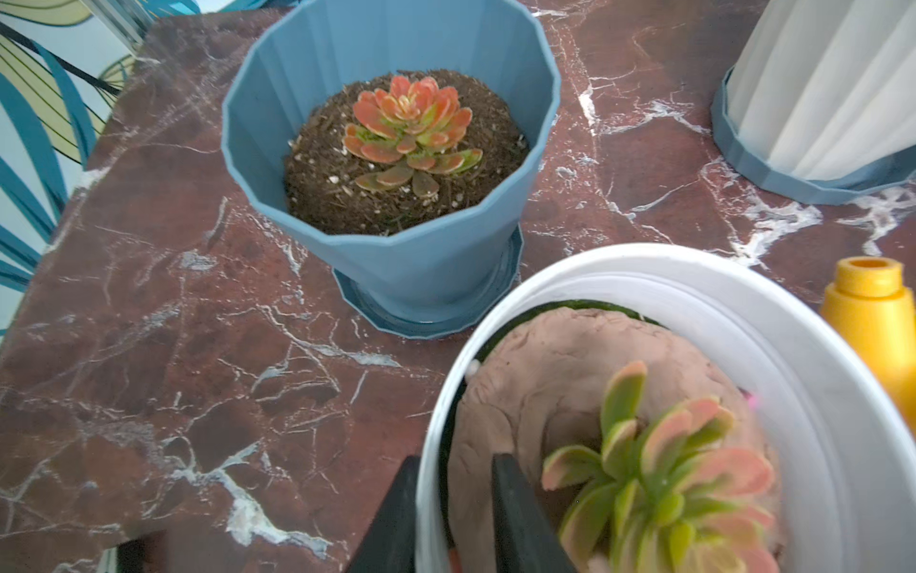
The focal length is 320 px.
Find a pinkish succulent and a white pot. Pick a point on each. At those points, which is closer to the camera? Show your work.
Pinkish succulent: at (415, 120), depth ≈ 14.5 cm
White pot: at (780, 329), depth ≈ 9.0 cm
Comparison: 9.0 < 14.5
Closer to the camera: white pot
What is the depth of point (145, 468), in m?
0.208
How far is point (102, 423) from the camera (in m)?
0.219
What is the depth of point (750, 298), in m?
0.091
